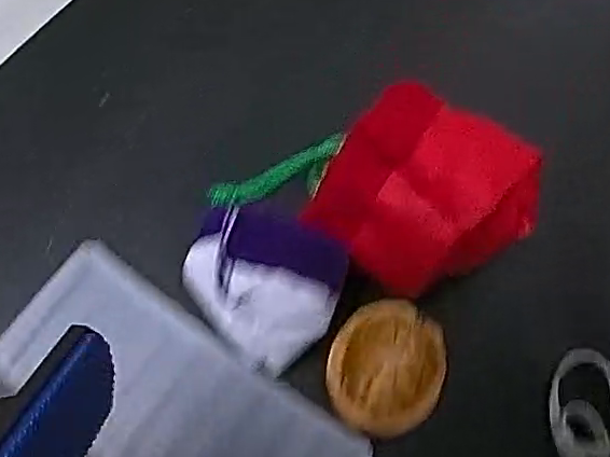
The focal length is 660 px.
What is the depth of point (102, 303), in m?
0.181
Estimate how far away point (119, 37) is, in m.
0.239
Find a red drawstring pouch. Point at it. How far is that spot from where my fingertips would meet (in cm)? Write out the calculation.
Where the fingertips would meet: pixel (381, 318), depth ≈ 13.1 cm
Red drawstring pouch: pixel (428, 189), depth ≈ 17.7 cm
Ahead = object depth - fingertip depth = 17.7 - 13.1 = 4.6 cm
Right of the fingertips ≈ 1.2 cm
Down from the fingertips ≈ -2.3 cm
Distance = √(ahead² + right² + down²) = √(4.6² + 1.2² + (-2.3)²) = 5.3 cm
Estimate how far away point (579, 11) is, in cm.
29.0
